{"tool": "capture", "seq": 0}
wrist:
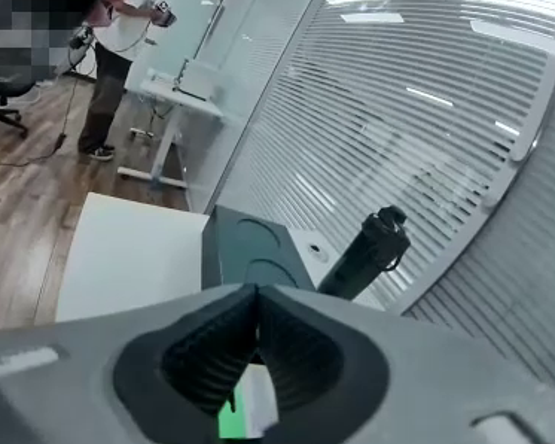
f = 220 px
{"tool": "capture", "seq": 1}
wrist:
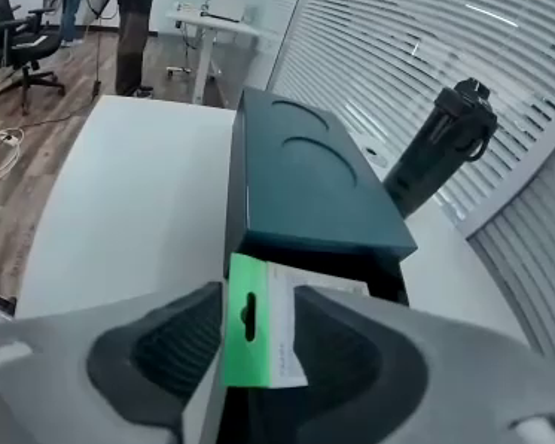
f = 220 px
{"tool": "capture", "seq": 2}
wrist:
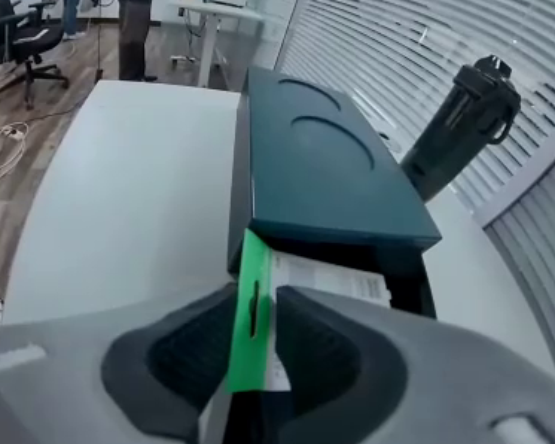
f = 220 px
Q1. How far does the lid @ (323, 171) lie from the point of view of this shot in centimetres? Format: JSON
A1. {"value_cm": 15.3}

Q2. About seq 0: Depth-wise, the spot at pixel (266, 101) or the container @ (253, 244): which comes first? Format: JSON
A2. {"value": "container @ (253, 244)"}

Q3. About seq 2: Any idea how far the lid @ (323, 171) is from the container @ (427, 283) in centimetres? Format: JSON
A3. {"value_cm": 11.1}

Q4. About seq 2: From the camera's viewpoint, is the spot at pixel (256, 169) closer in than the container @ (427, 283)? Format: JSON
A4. {"value": true}

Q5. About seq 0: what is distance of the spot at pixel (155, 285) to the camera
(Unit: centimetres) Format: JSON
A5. {"value_cm": 28.0}

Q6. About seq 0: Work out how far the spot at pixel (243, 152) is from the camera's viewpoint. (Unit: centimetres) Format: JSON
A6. {"value_cm": 122.7}

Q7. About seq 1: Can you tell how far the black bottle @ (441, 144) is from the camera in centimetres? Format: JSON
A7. {"value_cm": 25.0}

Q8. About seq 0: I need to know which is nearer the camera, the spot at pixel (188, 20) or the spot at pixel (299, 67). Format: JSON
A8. {"value": "spot at pixel (299, 67)"}

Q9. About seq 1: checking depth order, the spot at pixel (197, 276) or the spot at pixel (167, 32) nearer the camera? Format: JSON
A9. {"value": "spot at pixel (197, 276)"}

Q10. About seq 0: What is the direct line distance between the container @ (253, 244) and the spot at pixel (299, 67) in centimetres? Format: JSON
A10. {"value_cm": 94.7}

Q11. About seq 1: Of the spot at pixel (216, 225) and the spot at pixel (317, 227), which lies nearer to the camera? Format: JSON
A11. {"value": "spot at pixel (317, 227)"}

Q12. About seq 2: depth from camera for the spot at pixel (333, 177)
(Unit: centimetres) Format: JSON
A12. {"value_cm": 15.4}

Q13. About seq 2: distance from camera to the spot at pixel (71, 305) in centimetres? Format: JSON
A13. {"value_cm": 11.1}

